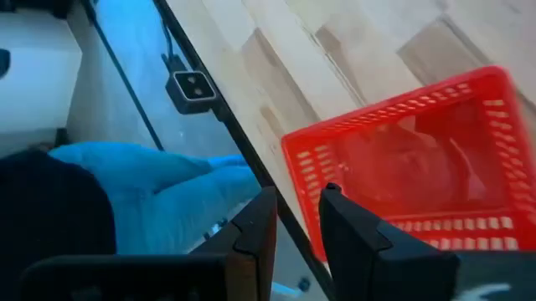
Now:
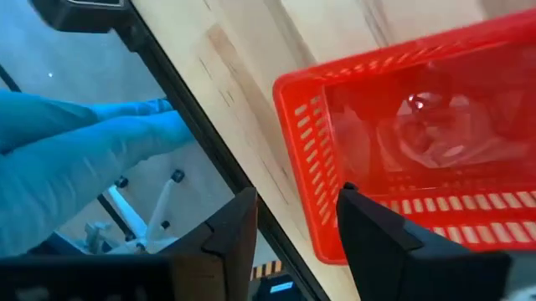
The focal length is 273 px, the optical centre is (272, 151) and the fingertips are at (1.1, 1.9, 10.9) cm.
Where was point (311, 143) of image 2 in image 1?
[312, 176]
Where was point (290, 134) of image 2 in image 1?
[292, 169]
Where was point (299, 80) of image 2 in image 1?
[298, 136]
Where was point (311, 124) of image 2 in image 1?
[311, 165]
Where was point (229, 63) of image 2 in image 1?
[274, 128]
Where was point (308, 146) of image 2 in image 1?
[309, 178]
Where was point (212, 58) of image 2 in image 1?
[264, 125]
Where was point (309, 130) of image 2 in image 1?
[310, 168]
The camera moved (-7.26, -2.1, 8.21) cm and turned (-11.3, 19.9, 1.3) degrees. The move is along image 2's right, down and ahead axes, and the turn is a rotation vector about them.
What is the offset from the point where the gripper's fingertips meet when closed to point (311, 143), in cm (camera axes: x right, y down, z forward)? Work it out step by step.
Same point in image 1: (312, 176)
Lens distortion: small
Without the rotation = (312, 176) rotated by (11.3, -19.9, -1.3) degrees = (216, 122)
Disparity in x = 216 - 311 = -95 px
Pixels from centre = 216 - 272 = -56 px
Depth = (focal length · move right - pixels from centre · move ahead) / disparity = (273 · (-7.26) - (-56) · 8.21) / (-95) = (-1981.98 - (-459.76)) / (-95) = -1522.22 / (-95) = 16.0 cm
Right of the camera = (x - centre x) · depth / focal length = (311 - 272) · 16.0 / 273 = 2.3 cm
Down from the camera = (y - centre y) · depth / focal length = (143 - 151) · 16.0 / 273 = -0.5 cm
From the fingertips = (right, down, depth) - fingertips = (2.3, -0.5, 16.0) - (1.1, 1.9, 10.9) = (1.2, -2.4, 5.1) cm
Would closing now pinch that exact spot? no
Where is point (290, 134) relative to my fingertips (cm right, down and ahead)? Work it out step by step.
Same point in image 1: (292, 169)
Lens distortion: small
Without the rotation = (292, 169) rotated by (11.3, -19.9, -1.3) degrees = (194, 115)
Disparity in x = 194 - 290 = -96 px
Pixels from centre = 194 - 272 = -78 px
Depth = (focal length · move right - pixels from centre · move ahead) / disparity = (273 · (-7.26) - (-78) · 8.21) / (-96) = (-1981.98 - (-640.38)) / (-96) = -1341.6 / (-96) = 14.0 cm
Right of the camera = (x - centre x) · depth / focal length = (290 - 272) · 14.0 / 273 = 0.9 cm
Down from the camera = (y - centre y) · depth / focal length = (134 - 151) · 14.0 / 273 = -0.9 cm
From the fingertips = (right, down, depth) - fingertips = (0.9, -0.9, 14.0) - (1.1, 1.9, 10.9) = (-0.2, -2.8, 3.1) cm
Would closing now pinch that exact spot? no
